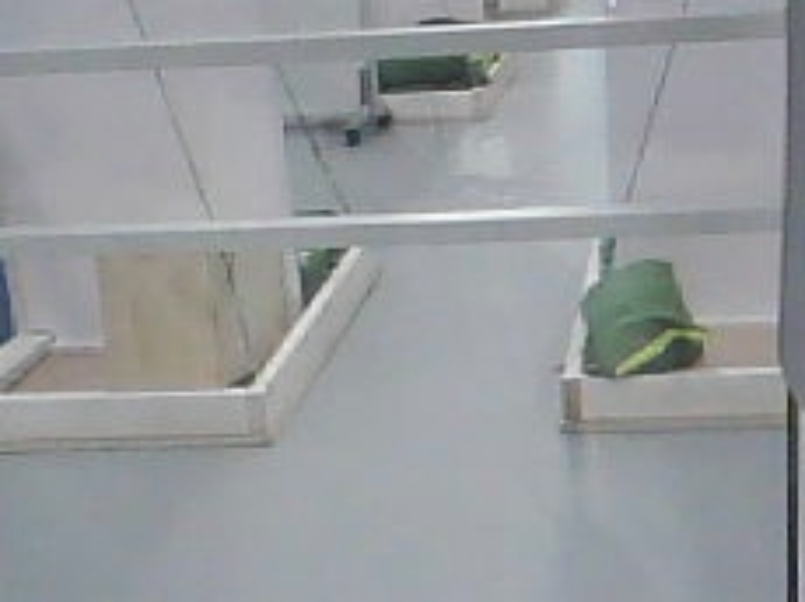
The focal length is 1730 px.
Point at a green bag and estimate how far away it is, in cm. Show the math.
Pixel: (631, 309)
Edges: (639, 260), (647, 372)
Span in pixels = sqrt((647 - 639)^2 + (372 - 260)^2) = 112 px
Actual span ≈ 4.4 cm
Distance = focal length * actual span / span in pixels = 1730 * 4.4 / 112 = 68.0 cm
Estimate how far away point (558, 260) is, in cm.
66.3
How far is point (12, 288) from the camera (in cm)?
68.9
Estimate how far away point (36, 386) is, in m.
0.705
